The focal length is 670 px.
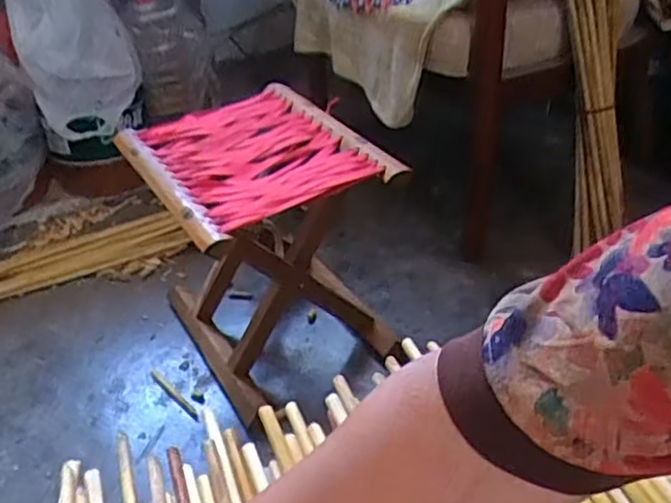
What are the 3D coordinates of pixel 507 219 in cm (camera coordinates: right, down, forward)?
(28.4, -5.2, 110.7)

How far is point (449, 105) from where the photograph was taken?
1106 millimetres

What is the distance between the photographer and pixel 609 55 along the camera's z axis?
3.077 ft

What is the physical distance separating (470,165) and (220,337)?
0.63 metres

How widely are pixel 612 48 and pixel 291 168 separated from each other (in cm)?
50.0

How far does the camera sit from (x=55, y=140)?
3.890ft

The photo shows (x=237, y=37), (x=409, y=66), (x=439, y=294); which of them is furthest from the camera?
(x=237, y=37)

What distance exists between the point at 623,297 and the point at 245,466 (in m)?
0.31

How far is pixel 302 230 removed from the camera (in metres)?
1.07

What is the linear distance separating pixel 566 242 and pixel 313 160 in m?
0.55

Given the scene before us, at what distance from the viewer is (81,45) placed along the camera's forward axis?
3.652 ft

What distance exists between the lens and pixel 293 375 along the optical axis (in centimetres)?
95.1

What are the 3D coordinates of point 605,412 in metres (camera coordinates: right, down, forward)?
(0.085, 0.051, 0.213)

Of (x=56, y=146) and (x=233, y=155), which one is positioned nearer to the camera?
(x=233, y=155)

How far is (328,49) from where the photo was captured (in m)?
1.08

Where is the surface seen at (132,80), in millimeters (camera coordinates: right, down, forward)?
(-358, -303, 1170)

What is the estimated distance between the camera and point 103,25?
1138mm

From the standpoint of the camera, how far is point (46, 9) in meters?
1.08

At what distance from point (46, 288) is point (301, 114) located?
0.54 m

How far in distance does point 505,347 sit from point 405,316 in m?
0.75

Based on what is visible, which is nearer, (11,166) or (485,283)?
(485,283)

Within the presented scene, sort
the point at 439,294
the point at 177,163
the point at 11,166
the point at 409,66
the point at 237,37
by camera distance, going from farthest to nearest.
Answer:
1. the point at 237,37
2. the point at 11,166
3. the point at 439,294
4. the point at 409,66
5. the point at 177,163

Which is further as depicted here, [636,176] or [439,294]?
[636,176]
